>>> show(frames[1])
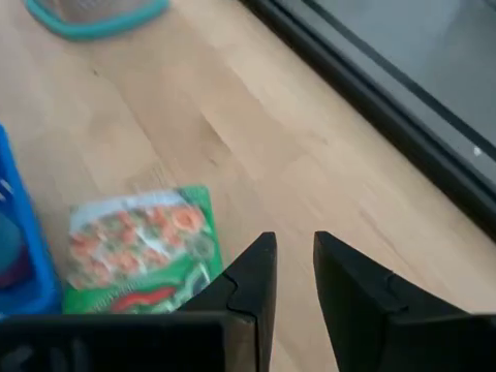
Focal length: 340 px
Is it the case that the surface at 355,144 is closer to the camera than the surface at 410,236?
No

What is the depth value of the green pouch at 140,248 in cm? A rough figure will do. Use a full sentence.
The depth of the green pouch at 140,248 is 16 cm.

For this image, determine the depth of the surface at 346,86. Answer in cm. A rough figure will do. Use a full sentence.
The surface at 346,86 appears at a camera distance of 28 cm.

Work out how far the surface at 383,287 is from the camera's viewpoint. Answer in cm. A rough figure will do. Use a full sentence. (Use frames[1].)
From the look of it, the surface at 383,287 is 6 cm from the camera.

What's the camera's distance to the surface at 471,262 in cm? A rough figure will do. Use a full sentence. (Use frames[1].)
From where the picture was taken, the surface at 471,262 is about 21 cm away.

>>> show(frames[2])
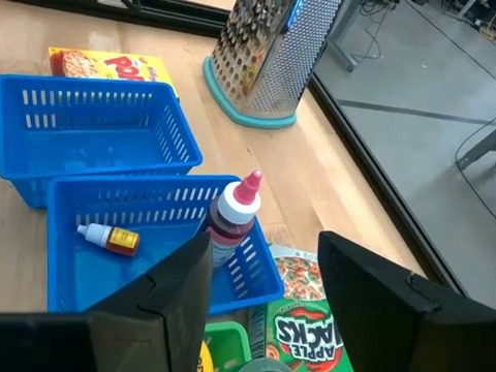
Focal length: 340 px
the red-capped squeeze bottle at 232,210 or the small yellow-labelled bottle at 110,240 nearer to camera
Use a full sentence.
Looking at the red-capped squeeze bottle at 232,210 and the small yellow-labelled bottle at 110,240, the camera sits closer to the red-capped squeeze bottle.

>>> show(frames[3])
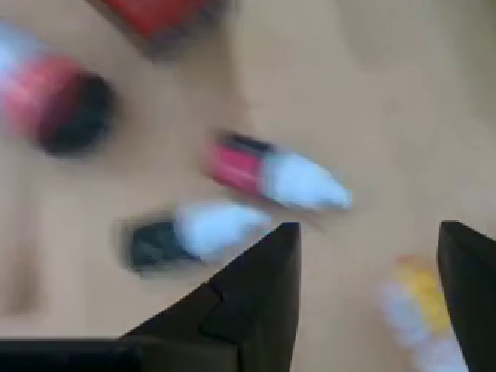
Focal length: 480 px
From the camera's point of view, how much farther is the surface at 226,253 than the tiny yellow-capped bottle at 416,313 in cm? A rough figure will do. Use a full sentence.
The difference in camera distance, the surface at 226,253 minus the tiny yellow-capped bottle at 416,313, is 2 cm.

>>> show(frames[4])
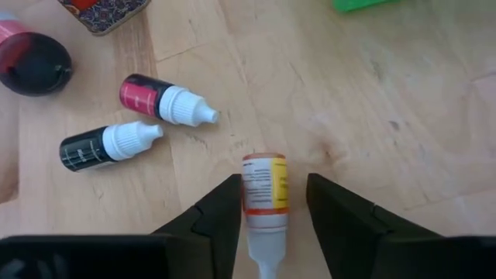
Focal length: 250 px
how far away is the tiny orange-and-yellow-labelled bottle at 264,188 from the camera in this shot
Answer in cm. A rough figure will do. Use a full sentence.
The tiny orange-and-yellow-labelled bottle at 264,188 is at a depth of 10 cm.

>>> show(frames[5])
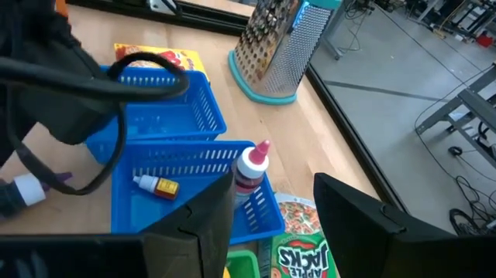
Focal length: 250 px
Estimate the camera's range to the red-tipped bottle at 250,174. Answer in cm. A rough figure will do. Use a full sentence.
The red-tipped bottle at 250,174 has a depth from the camera of 23 cm.

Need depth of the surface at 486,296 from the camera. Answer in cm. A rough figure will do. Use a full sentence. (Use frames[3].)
In camera coordinates, the surface at 486,296 has a depth of 8 cm.

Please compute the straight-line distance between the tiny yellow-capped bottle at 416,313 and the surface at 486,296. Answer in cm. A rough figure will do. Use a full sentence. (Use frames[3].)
The tiny yellow-capped bottle at 416,313 and the surface at 486,296 sit about 7 cm from each other.

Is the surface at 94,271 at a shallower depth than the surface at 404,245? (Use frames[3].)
No

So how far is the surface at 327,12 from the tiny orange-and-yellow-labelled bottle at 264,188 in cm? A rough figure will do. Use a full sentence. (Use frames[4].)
Going straight from the surface at 327,12 to the tiny orange-and-yellow-labelled bottle at 264,188 covers 9 cm.

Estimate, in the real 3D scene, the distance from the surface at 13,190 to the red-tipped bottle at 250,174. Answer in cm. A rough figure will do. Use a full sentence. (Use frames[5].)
distance from the surface at 13,190 to the red-tipped bottle at 250,174 is roughly 20 cm

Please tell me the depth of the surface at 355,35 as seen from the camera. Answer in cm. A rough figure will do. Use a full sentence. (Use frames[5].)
The surface at 355,35 lies at roughly 355 cm from the camera.

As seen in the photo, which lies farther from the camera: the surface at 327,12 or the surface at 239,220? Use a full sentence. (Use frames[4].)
Of the surface at 327,12 and the surface at 239,220, the camera is farther from the surface at 327,12.

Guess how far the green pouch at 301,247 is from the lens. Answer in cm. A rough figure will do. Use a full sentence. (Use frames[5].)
The photo places the green pouch at 301,247 at a depth of 25 cm.

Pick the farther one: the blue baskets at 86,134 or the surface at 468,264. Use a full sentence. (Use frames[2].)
In terms of distance to the camera, between the blue baskets at 86,134 and the surface at 468,264 the larger belongs to the surface at 468,264.

